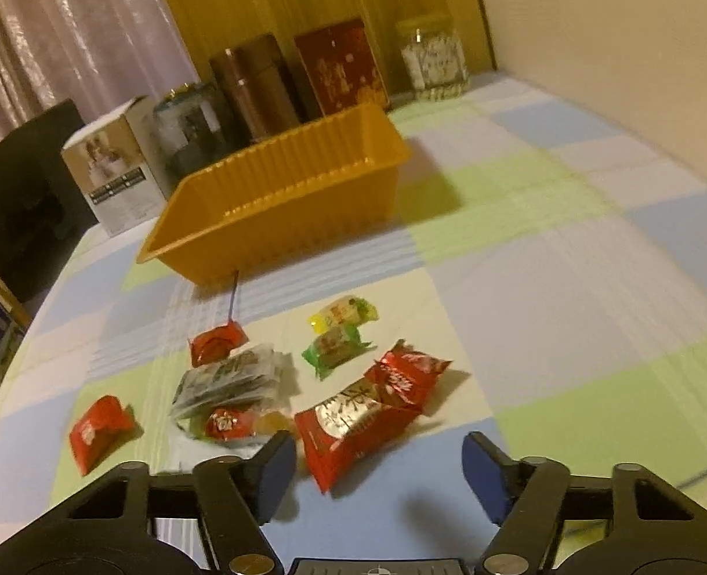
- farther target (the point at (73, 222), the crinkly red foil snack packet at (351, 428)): the point at (73, 222)
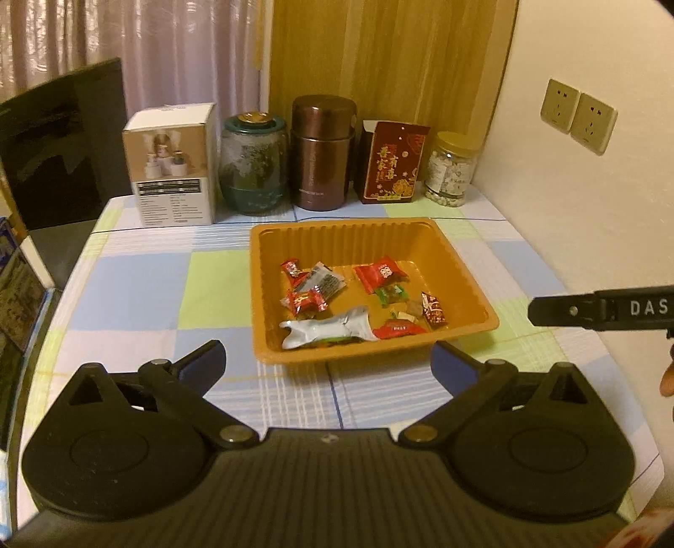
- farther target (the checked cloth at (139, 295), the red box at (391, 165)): the red box
